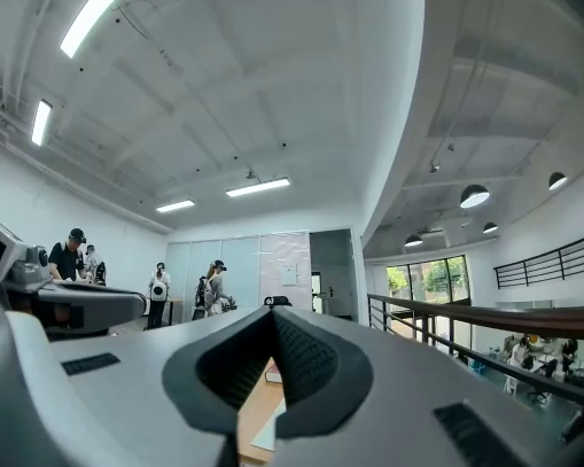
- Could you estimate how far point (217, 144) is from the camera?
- 2765 mm
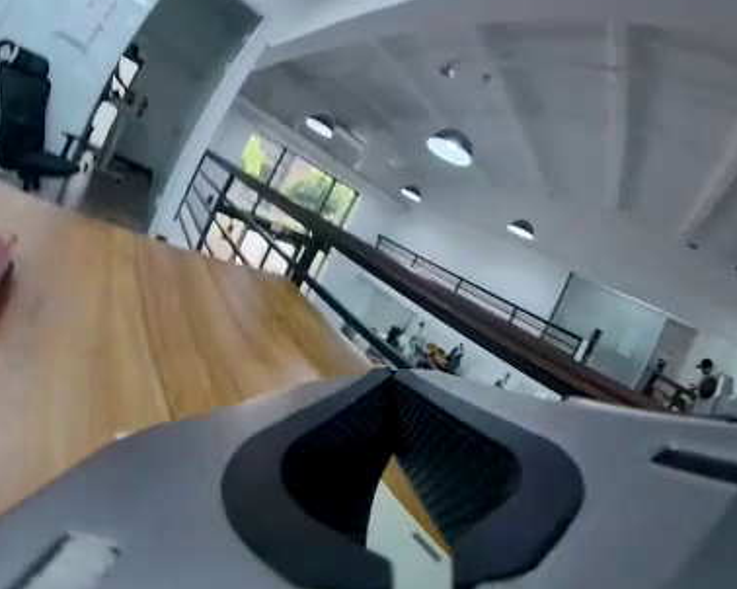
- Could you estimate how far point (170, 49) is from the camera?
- 3112 mm
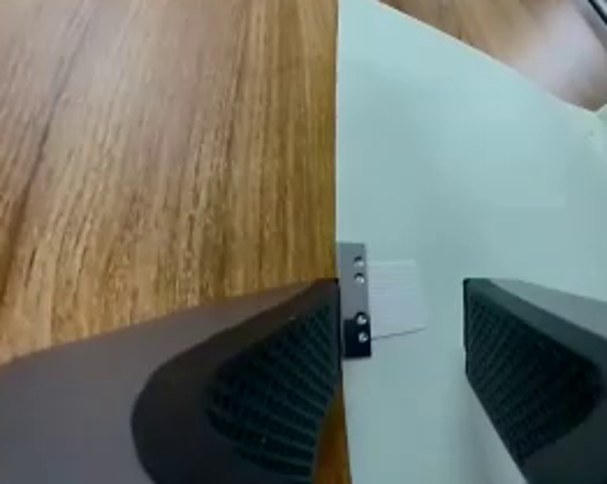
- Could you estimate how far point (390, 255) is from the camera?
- 142 mm
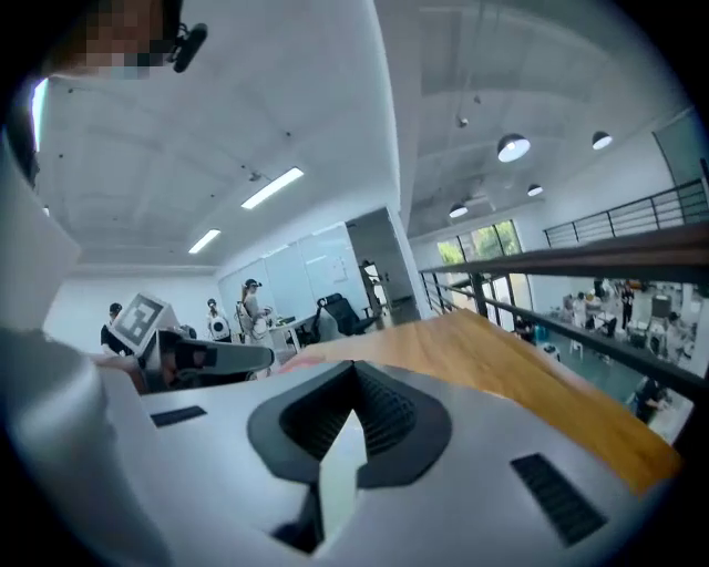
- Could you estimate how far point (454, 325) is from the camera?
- 653 mm
